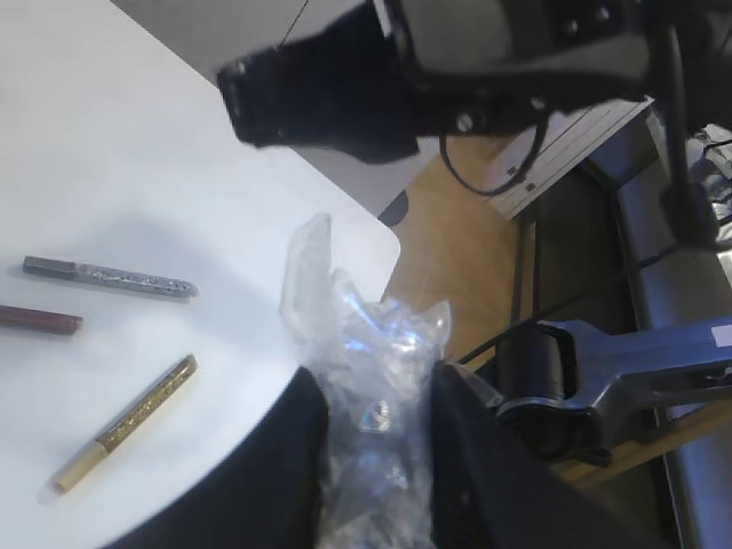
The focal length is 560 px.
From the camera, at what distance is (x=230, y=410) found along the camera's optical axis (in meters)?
0.446

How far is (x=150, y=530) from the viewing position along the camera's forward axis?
6.4 cm

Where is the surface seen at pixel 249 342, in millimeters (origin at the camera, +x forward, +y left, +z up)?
(497, 103, -77)

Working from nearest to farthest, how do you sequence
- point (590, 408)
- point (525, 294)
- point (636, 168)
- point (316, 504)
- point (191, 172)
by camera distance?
1. point (316, 504)
2. point (590, 408)
3. point (191, 172)
4. point (525, 294)
5. point (636, 168)

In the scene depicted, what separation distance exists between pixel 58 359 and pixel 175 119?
12.46 inches

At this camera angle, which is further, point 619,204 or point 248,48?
point 619,204

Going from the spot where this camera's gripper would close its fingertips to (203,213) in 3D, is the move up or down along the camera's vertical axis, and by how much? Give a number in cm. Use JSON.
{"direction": "up", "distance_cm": 7.4}

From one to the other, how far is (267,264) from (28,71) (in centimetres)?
28.3

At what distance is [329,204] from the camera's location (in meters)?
0.701

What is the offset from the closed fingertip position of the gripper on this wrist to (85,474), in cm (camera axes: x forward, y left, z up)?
(22.7, 17.4, -10.2)

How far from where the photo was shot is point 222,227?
562 mm

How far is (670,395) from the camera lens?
1.245 ft

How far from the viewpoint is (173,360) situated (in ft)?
1.447

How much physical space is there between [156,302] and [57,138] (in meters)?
0.178

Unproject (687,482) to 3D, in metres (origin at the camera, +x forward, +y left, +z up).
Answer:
(2.325, -1.317, -0.927)

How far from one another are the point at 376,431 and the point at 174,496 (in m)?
0.337

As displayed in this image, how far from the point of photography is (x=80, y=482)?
1.155 ft

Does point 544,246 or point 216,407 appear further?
point 544,246

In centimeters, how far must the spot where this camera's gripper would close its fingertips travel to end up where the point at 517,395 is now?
30.7

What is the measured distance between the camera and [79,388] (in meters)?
0.386

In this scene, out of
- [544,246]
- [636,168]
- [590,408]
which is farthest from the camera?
[636,168]

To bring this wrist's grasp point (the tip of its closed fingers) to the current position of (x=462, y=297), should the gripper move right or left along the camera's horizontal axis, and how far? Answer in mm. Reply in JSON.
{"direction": "right", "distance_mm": 410}

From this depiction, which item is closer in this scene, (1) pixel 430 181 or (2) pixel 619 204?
(1) pixel 430 181

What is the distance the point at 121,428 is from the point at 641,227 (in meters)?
3.846

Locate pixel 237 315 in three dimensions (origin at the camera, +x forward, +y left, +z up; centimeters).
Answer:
(50.7, 11.6, -5.3)

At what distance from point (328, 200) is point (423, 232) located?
1.855m

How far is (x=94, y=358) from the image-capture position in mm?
404
